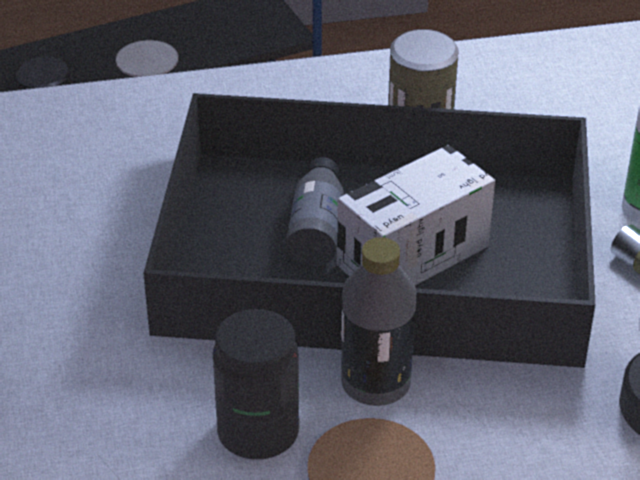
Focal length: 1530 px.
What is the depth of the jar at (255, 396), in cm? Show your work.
True size ~ 12.4 cm
Edge pixels: (255, 309), (255, 459)
Size in the image = 459 - 309 = 150 px
Distance from the camera = focal length * true size / size in the image = 1530 * 12.4 / 150 = 126.5 cm
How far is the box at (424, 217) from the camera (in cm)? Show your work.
True size ~ 15.9 cm
Edge pixels: (337, 260), (494, 184)
Size in the image = sqrt((494 - 337)**2 + (260 - 184)**2) = 174 px
Distance from the camera = focal length * true size / size in the image = 1530 * 15.9 / 174 = 139.8 cm
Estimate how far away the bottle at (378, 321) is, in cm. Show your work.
True size ~ 5.9 cm
Edge pixels: (342, 320), (414, 322)
Size in the image = sqrt((414 - 342)**2 + (322 - 320)**2) = 72 px
Distance from the camera = focal length * true size / size in the image = 1530 * 5.9 / 72 = 125.4 cm
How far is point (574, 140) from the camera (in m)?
1.47
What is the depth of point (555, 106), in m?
1.60
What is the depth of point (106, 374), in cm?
130.9
